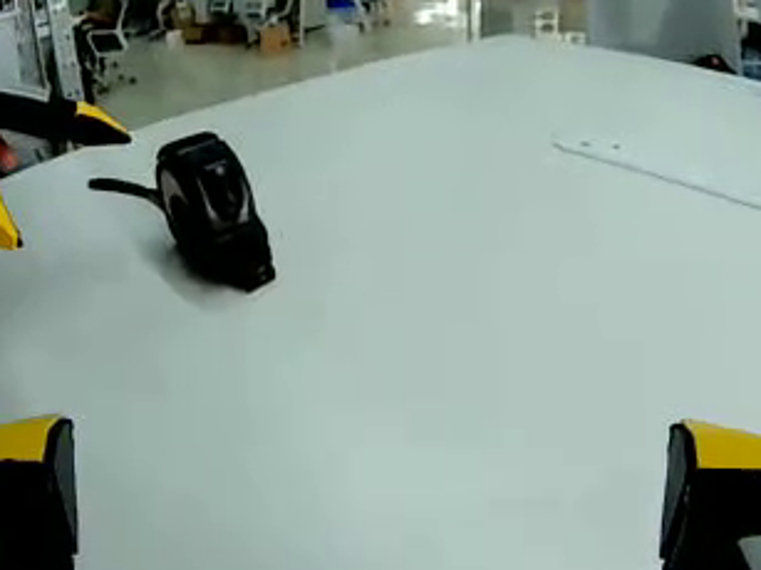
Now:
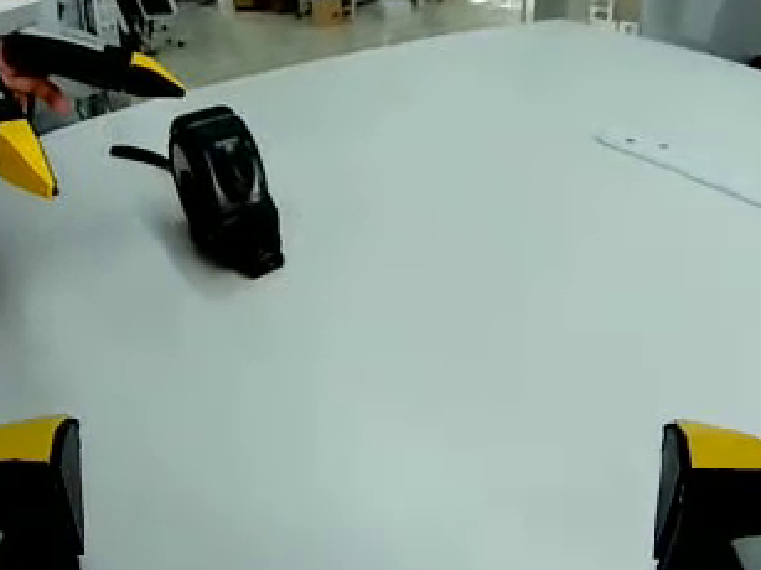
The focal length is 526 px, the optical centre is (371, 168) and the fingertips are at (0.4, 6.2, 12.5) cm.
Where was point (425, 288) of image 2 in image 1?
[409, 292]
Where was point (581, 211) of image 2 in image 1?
[547, 212]
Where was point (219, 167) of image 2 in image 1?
[210, 189]
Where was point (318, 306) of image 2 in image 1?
[306, 320]
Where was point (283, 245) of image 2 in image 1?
[273, 260]
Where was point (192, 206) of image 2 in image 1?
[181, 229]
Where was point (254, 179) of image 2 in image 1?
[243, 199]
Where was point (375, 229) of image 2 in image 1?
[356, 241]
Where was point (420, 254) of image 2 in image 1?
[401, 261]
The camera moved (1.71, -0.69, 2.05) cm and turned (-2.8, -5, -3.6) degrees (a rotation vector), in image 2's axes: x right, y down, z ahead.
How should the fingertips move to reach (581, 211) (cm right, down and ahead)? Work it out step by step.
In image 1: (547, 212)
Lens distortion: too large to triangulate
Depth by eye ≈ 35.0 cm
Right of the camera ≈ 14.8 cm
Down from the camera ≈ 3.1 cm
From the fingertips = (right, down, depth) - fingertips = (14.8, 3.1, 35.0) - (0.4, 6.2, 12.5) = (14.4, -3.1, 22.5) cm
Is that point where the fingertips would close? no
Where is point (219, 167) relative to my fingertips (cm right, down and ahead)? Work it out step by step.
In image 1: (210, 189)
Lens distortion: small
Corrected for the turn = (210, 189) rotated by (2.8, 5, 3.6) degrees = (259, 155)
Parallax in x = 259 - 219 = 40 px
Pixels from centre = 259 - 371 = -112 px
Depth = (focal length × move right - pixels from centre × move ahead) / parallax = (526 × 1.71 - (-112) × 2.05) / 40 = (899.46 - (-229.6)) / 40 = 1129.06 / 40 = 28.2 cm
Right of the camera ≈ -8.4 cm
Down from the camera ≈ -0.1 cm
From the fingertips = (right, down, depth) - fingertips = (-8.4, -0.1, 28.2) - (0.4, 6.2, 12.5) = (-8.8, -6.3, 15.7) cm
Is that point where the fingertips would close? no
